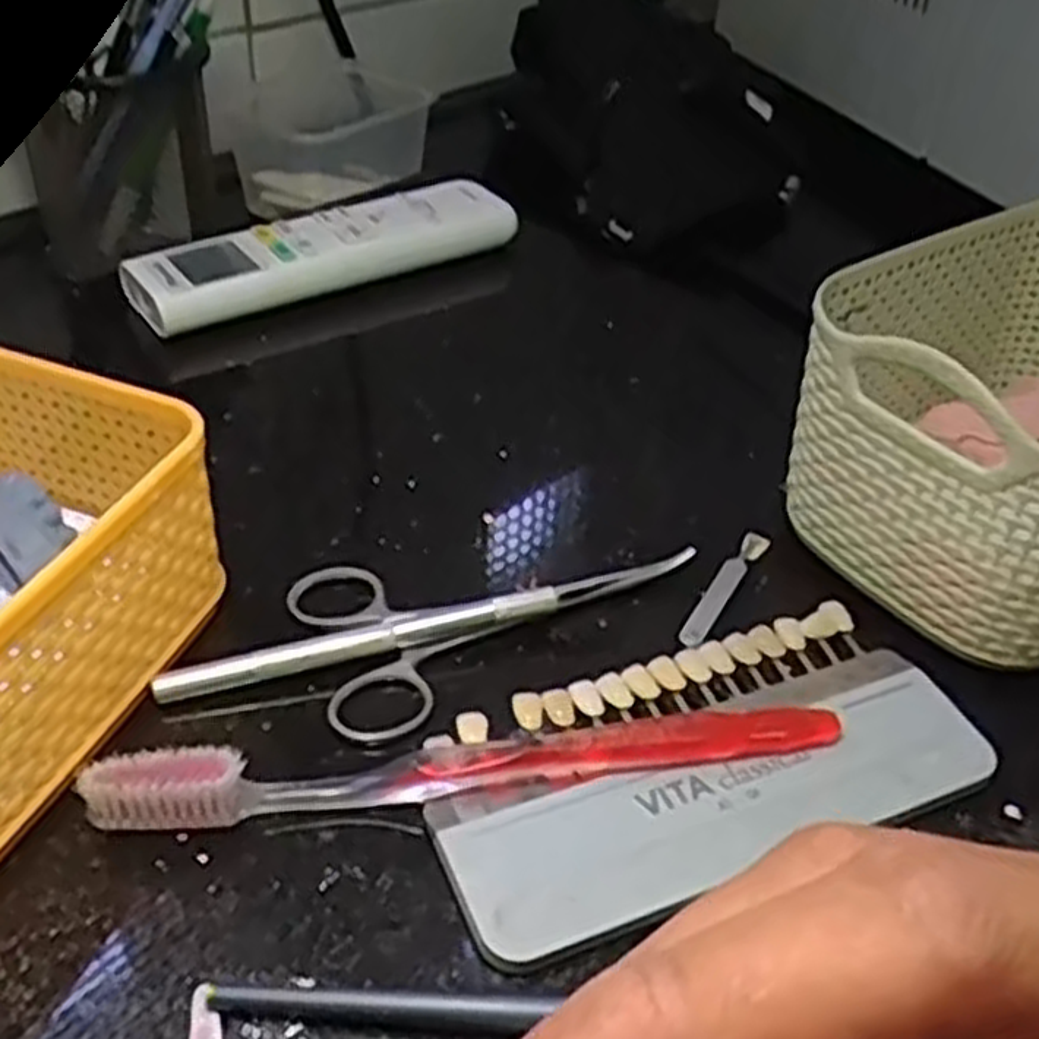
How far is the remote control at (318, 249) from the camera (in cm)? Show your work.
Edges: (129, 305), (507, 201)
True span across the view ~ 17.4 cm
Apparent span = sqrt((507 - 129)**2 + (305 - 201)**2) = 392 px
Focal length ~ 1080 px
Depth = focal length * true span / apparent span = 1080 * 17.4 / 392 = 47.9 cm
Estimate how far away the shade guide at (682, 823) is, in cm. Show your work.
Edges: (451, 891), (942, 689)
True span across the view ~ 14.0 cm
Apparent span = sqrt((942 - 451)**2 + (891 - 689)**2) = 531 px
Depth = focal length * true span / apparent span = 1080 * 14.0 / 531 = 28.5 cm
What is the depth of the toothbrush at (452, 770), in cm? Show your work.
Edges: (78, 795), (835, 741)
True span across the view ~ 19.3 cm
Apparent span = sqrt((835 - 78)**2 + (795 - 741)**2) = 759 px
Depth = focal length * true span / apparent span = 1080 * 19.3 / 759 = 27.5 cm
